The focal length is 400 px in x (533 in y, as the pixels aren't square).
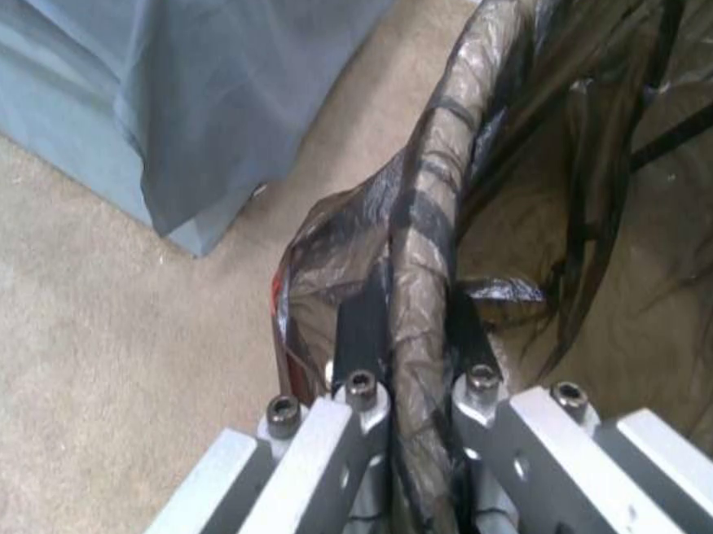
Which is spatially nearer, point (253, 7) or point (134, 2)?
point (134, 2)

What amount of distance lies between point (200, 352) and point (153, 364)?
0.160ft

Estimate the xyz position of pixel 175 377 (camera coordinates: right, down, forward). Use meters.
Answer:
(-0.194, 0.089, 0.431)

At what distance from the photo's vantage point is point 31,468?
371mm

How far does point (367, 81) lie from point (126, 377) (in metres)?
0.532

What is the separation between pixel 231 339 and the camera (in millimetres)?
461

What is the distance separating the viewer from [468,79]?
0.136 meters

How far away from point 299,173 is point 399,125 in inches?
7.65

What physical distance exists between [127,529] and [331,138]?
0.472 meters

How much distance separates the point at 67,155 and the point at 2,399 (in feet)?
0.743

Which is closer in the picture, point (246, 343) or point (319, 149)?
point (246, 343)

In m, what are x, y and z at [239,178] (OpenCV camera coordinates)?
(-0.109, -0.062, 0.380)

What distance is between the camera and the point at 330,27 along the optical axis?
0.456m

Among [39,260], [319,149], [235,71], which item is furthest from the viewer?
[319,149]

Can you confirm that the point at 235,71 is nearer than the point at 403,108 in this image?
Yes

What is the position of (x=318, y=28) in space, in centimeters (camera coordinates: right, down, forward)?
(-4.0, -19.1, 43.0)

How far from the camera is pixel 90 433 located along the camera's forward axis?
0.392 metres

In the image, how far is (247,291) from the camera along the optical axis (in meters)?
0.494

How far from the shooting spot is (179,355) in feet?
1.453

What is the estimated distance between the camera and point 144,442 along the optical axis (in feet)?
1.304

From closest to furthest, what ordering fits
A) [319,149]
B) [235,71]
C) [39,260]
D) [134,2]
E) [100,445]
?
[134,2] → [235,71] → [100,445] → [39,260] → [319,149]

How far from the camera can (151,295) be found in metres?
0.474

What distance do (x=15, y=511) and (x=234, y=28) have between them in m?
0.365
